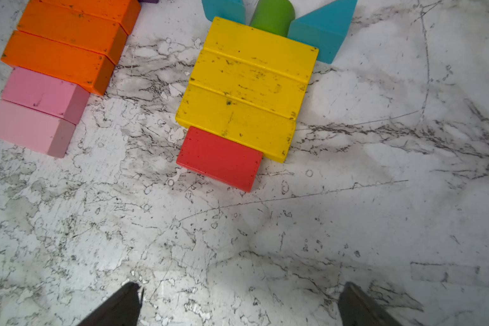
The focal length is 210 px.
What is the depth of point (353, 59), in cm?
18.3
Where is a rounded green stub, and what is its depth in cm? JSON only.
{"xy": [273, 12], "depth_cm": 17.5}
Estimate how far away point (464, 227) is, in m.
0.159
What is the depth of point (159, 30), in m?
0.197
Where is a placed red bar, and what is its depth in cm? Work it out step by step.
Location: (219, 159)
Endpoints: (182, 144), (257, 173)
Apparent span = sqrt((257 - 182)^2 + (173 - 144)^2) = 80 px
Real span: about 6.0 cm
Distance = focal length * real span / apparent span = 210 * 6.0 / 80 = 15.8 cm
